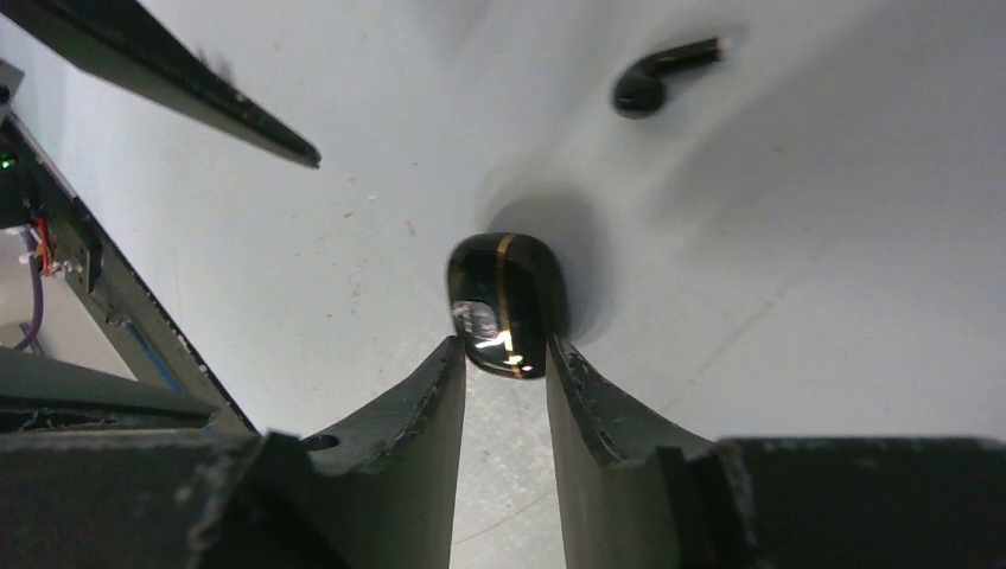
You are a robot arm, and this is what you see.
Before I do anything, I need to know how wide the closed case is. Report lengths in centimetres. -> 4.0
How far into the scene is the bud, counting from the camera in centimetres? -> 13.2
